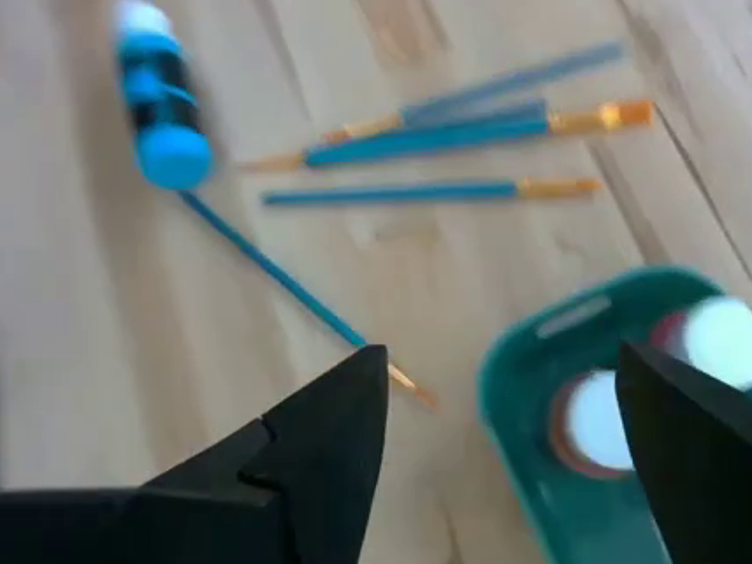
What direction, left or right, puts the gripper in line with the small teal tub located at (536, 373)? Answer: right
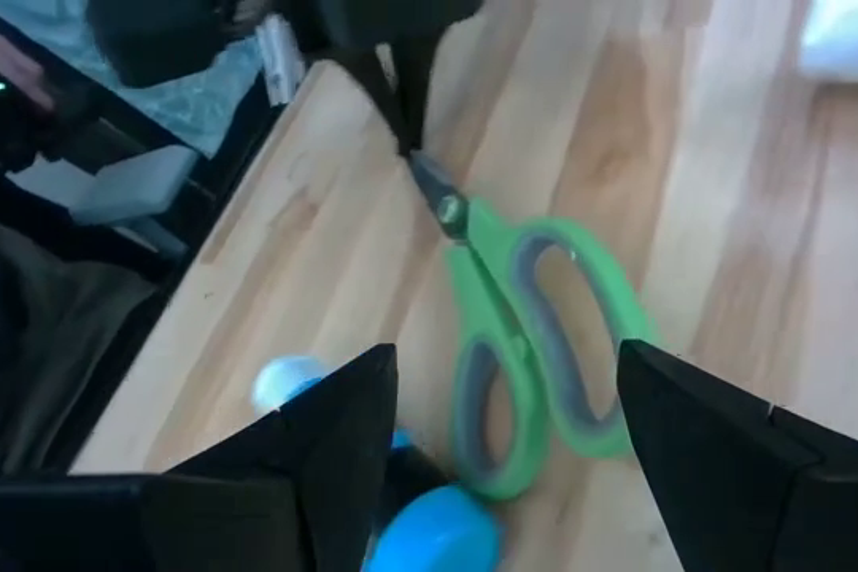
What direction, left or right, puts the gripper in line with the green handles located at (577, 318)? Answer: right
